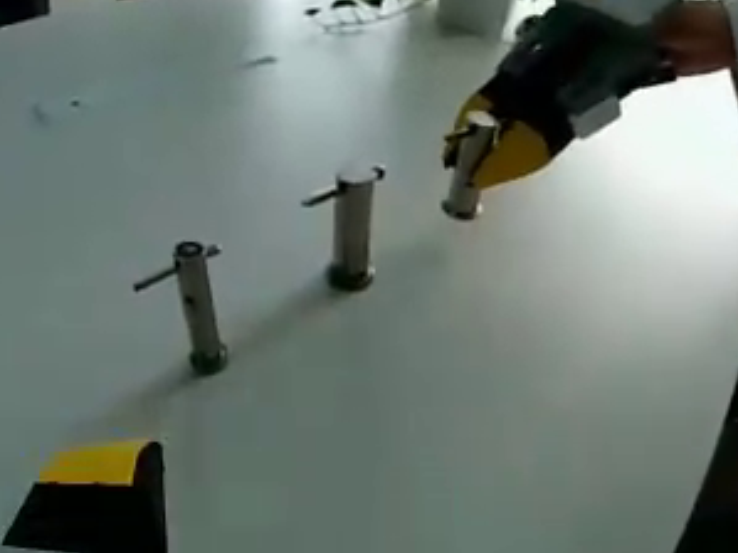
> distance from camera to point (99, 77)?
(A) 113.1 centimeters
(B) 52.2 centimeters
B
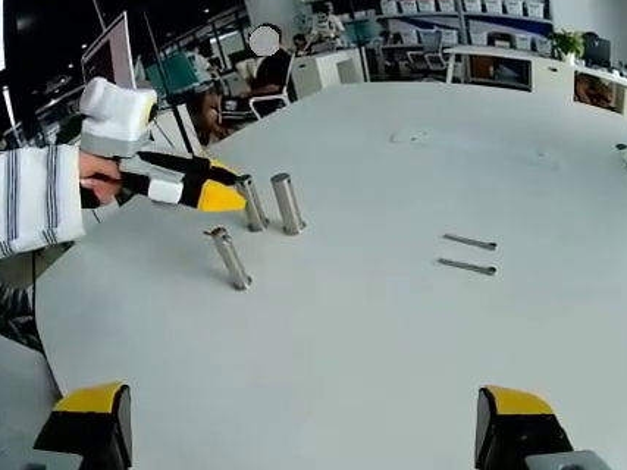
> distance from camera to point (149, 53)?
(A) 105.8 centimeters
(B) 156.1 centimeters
B
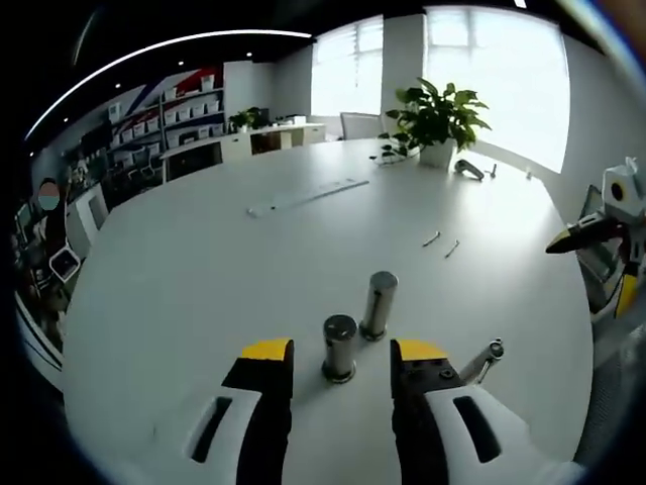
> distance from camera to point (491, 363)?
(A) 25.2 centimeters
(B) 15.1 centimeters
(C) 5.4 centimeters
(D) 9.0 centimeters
D
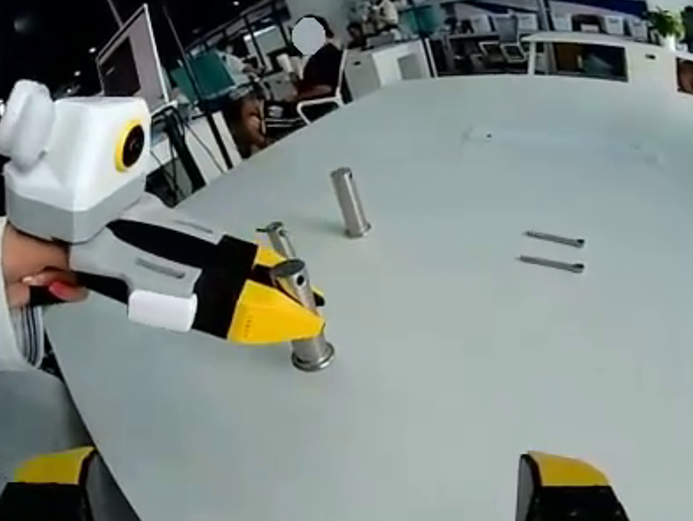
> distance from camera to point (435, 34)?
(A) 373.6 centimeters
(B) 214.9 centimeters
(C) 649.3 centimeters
A
